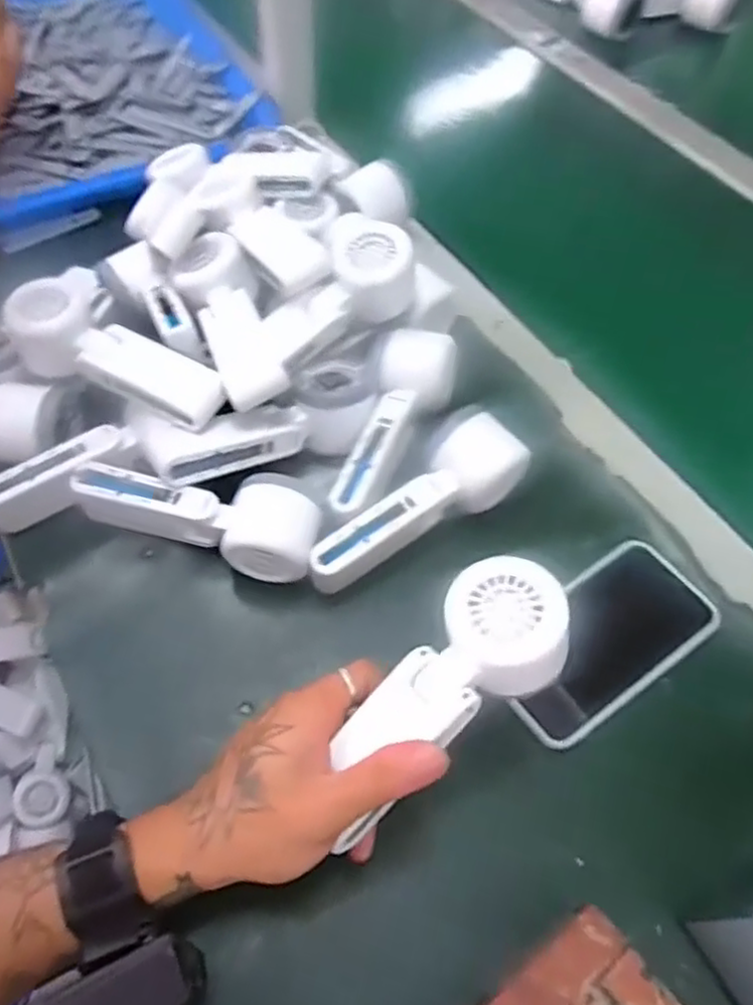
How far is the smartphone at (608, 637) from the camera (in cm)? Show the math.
Opposite edges: (515, 713), (685, 576)
Real span across the line of sight ≈ 13.6 cm
Apparent span = √((685 − 515)² + (713 − 576)²) = 218 px
Focal length ≈ 710 px
Distance = focal length × real span / apparent span = 710 × 13.6 / 218 = 44.3 cm
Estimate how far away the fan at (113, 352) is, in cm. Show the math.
Opposite edges: (11, 294), (201, 427)
Real span across the line of sight ≈ 15.8 cm
Apparent span = √((201 − 11)² + (427 − 294)²) = 232 px
Distance = focal length × real span / apparent span = 710 × 15.8 / 232 = 48.4 cm
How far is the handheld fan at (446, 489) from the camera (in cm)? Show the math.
Opposite edges: (323, 594), (504, 425)
Real span across the line of sight ≈ 16.2 cm
Apparent span = √((504 − 323)² + (594 − 425)²) = 248 px
Distance = focal length × real span / apparent span = 710 × 16.2 / 248 = 46.4 cm
